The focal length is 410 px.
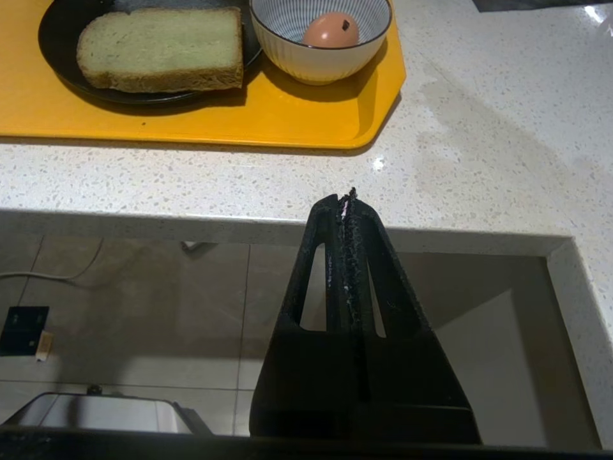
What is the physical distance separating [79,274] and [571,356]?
3.843ft

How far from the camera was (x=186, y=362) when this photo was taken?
1055 millimetres

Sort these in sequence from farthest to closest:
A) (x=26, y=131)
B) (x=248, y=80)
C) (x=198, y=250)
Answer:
(x=198, y=250) → (x=248, y=80) → (x=26, y=131)

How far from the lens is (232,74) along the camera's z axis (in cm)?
32.5

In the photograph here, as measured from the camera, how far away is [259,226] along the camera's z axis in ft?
1.018

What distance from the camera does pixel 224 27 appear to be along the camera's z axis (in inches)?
14.13

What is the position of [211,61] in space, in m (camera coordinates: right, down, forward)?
(-0.076, -0.134, 0.327)

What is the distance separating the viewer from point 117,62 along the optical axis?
329 millimetres

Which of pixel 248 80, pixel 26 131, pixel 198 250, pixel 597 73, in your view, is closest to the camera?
pixel 26 131

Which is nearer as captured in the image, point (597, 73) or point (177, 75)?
point (177, 75)

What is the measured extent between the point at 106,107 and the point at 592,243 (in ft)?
1.327

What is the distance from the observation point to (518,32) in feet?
1.455

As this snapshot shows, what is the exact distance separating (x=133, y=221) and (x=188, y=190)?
46 mm

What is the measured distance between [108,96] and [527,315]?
16.97 inches

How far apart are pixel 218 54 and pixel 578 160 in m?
0.319

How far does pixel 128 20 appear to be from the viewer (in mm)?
360

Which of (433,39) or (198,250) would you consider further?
(198,250)

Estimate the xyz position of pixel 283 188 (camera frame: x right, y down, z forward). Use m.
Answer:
(-0.018, -0.033, 0.320)

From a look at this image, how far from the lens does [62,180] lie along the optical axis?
0.308 meters

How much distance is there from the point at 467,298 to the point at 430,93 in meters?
0.286

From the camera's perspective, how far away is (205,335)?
1095 millimetres

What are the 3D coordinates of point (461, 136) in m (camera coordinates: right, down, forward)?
(0.136, -0.082, 0.362)
